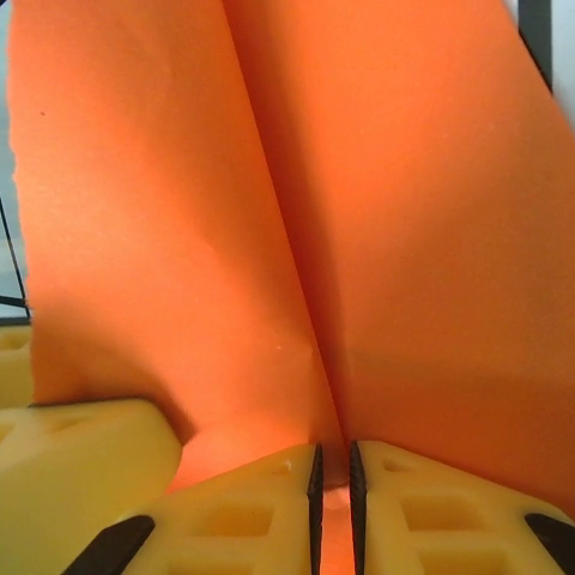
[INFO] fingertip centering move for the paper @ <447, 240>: 16 mm to the right / 47 mm up
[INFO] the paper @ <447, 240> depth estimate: 72 mm
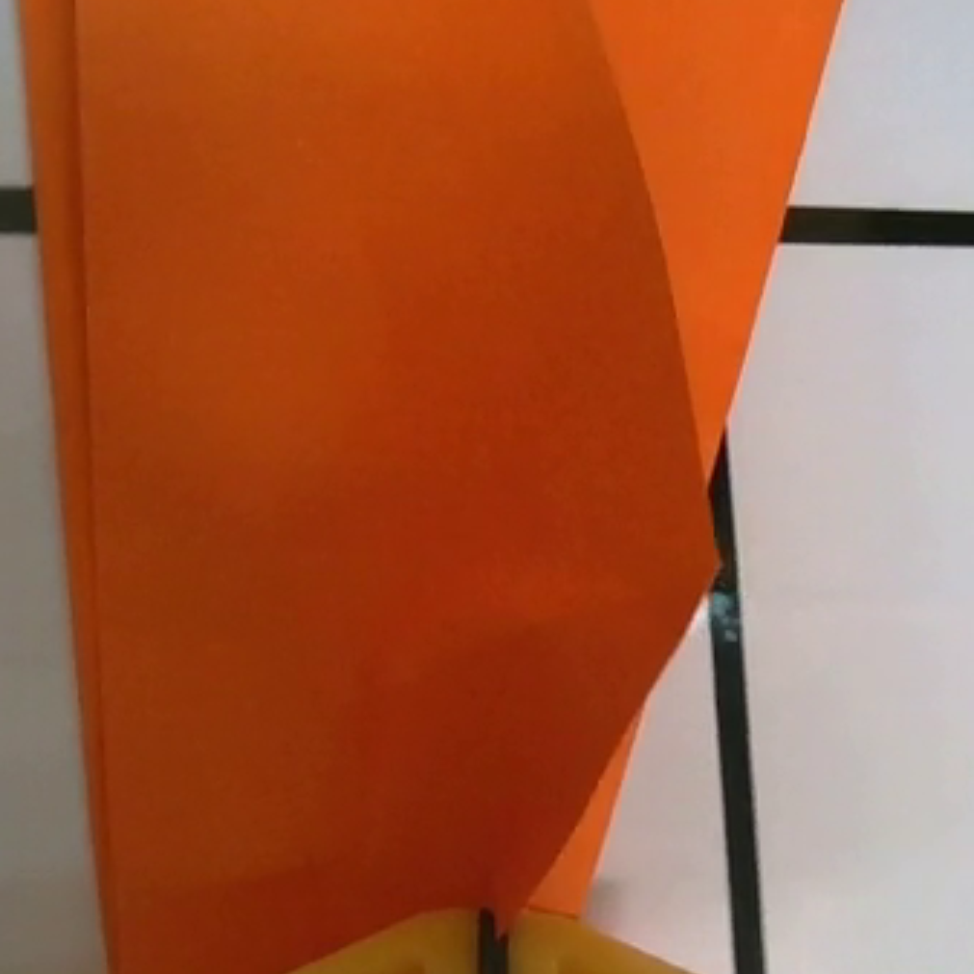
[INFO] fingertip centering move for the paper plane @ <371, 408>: 11 mm to the left / 38 mm up
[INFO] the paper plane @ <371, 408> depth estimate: 103 mm
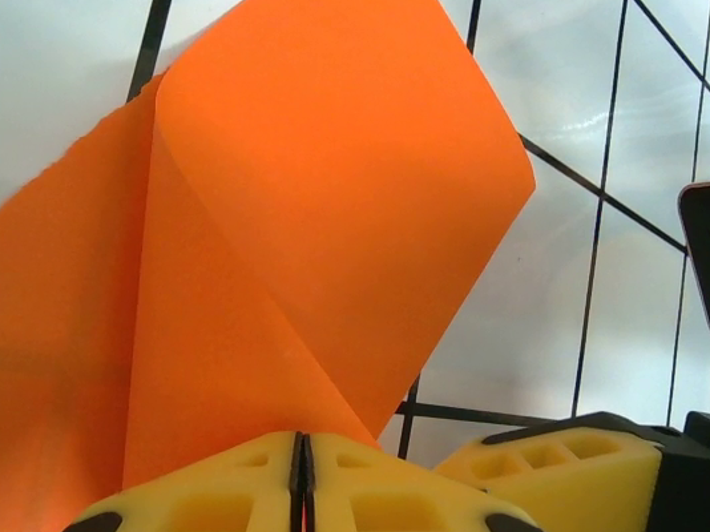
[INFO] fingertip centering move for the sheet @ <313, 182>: 2 mm to the right / 31 mm up
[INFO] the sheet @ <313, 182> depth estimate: 135 mm
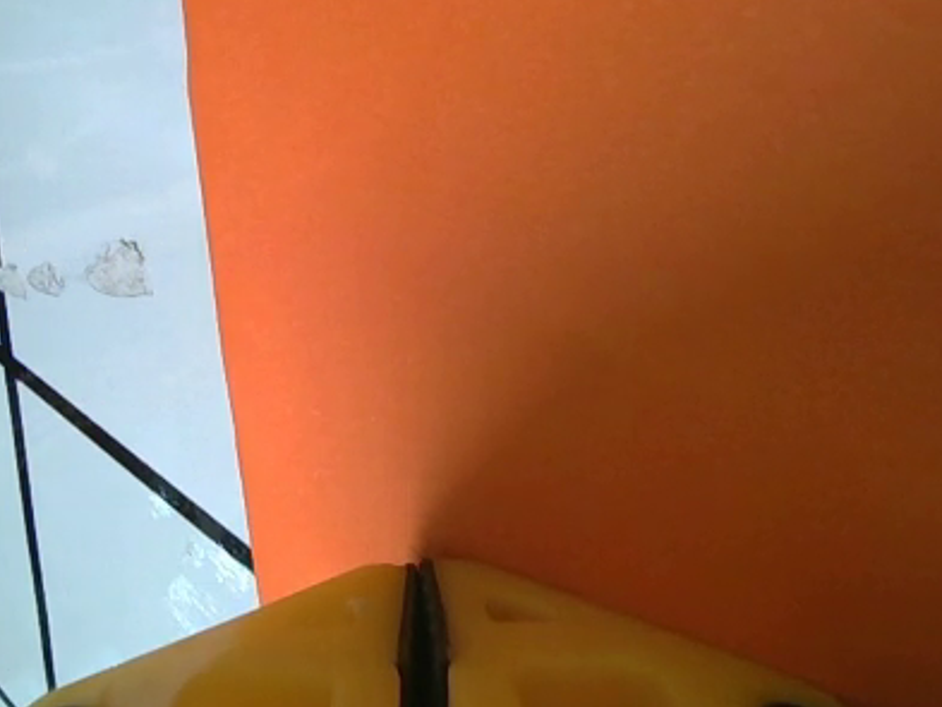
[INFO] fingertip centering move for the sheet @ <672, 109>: 15 mm to the right / 53 mm up
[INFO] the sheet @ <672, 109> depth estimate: 62 mm
